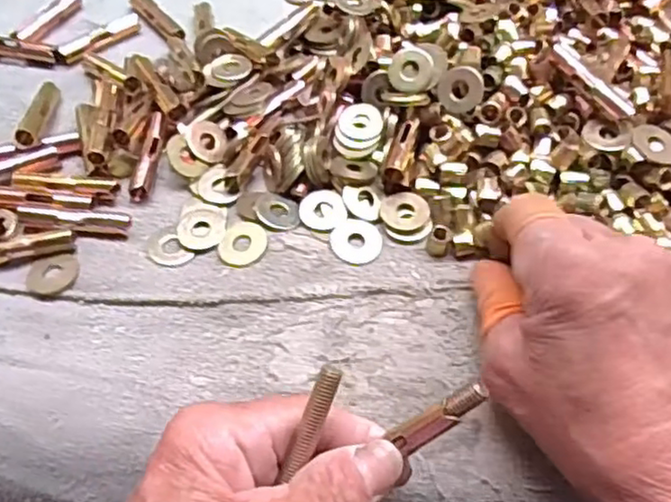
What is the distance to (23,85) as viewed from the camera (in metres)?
0.363

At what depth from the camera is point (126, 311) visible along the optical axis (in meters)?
0.280

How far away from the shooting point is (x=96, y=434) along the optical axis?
253mm

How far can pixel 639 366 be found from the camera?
0.673 ft

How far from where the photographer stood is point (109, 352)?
10.59 inches

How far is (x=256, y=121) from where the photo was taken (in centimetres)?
33.2

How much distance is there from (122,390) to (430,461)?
0.119 meters

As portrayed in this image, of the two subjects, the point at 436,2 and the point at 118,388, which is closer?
the point at 118,388

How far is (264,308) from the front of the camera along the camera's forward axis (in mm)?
281

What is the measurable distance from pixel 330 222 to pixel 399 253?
34 millimetres

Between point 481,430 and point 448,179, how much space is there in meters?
0.114

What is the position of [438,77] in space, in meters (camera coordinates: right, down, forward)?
(0.049, -0.082, 0.322)

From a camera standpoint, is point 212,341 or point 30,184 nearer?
point 212,341

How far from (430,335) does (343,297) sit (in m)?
0.039

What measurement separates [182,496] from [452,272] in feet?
0.497

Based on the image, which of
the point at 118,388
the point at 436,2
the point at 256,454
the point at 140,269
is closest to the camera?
the point at 256,454

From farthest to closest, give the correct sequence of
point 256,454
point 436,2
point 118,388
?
1. point 436,2
2. point 118,388
3. point 256,454

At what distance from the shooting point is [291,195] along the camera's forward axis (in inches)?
12.24

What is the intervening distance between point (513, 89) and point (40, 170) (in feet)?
0.738

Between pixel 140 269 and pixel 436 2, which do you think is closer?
pixel 140 269

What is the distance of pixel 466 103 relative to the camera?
31.5 cm

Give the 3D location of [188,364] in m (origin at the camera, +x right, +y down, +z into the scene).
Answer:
(-0.058, 0.045, 0.267)

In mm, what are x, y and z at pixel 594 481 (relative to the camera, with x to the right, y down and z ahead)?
(80, 72, 211)
